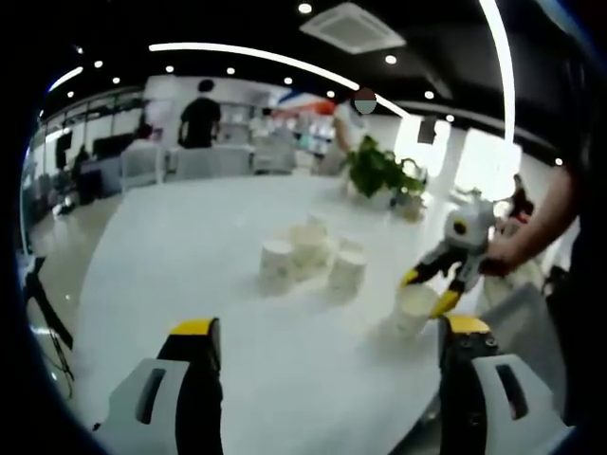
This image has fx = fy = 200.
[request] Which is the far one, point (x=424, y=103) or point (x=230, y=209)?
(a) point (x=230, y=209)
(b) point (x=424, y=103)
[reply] b
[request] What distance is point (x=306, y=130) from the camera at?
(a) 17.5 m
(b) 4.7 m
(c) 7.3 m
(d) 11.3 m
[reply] b
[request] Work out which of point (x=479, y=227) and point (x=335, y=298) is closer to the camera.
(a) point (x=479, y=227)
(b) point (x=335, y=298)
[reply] a
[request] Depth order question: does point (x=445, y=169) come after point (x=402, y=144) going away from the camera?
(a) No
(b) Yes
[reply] a
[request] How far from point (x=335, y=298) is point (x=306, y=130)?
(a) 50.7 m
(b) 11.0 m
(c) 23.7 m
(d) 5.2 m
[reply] d
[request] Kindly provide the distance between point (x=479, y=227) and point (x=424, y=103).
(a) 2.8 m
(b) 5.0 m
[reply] b
